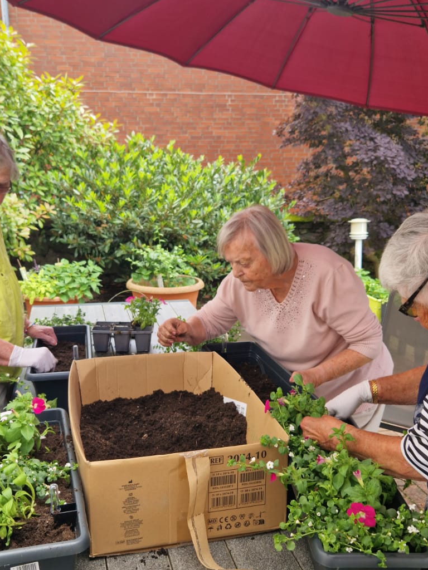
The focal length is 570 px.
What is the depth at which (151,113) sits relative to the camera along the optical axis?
10834 millimetres

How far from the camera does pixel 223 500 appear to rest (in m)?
1.48

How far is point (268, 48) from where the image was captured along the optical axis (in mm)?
2536

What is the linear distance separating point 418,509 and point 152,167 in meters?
5.26

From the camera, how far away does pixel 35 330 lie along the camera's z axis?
2759mm

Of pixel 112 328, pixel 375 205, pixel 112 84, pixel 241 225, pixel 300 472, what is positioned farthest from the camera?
pixel 112 84

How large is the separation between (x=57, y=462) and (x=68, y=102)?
5.63 meters

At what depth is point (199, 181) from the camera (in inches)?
252

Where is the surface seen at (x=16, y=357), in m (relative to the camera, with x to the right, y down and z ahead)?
(-0.79, 0.29, 2.25)

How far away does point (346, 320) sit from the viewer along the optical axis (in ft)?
7.56

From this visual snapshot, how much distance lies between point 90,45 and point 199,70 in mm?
2022

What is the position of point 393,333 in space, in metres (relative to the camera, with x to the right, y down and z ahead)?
(1.61, 0.45, 5.13)

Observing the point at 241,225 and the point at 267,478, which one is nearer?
the point at 267,478

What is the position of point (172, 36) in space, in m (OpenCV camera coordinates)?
(-0.18, -1.05, 2.50)

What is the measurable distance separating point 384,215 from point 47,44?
6.59 m

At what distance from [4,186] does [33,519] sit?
1531 millimetres

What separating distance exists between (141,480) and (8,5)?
10.5m

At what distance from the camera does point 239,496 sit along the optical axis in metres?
1.49

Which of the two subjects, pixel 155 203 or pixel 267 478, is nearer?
pixel 267 478

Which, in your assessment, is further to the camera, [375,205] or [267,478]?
[375,205]

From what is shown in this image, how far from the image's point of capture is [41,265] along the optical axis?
660 centimetres

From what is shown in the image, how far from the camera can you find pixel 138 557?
1455mm

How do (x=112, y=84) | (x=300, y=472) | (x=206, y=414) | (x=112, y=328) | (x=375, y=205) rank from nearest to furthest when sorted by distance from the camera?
(x=300, y=472), (x=206, y=414), (x=112, y=328), (x=375, y=205), (x=112, y=84)
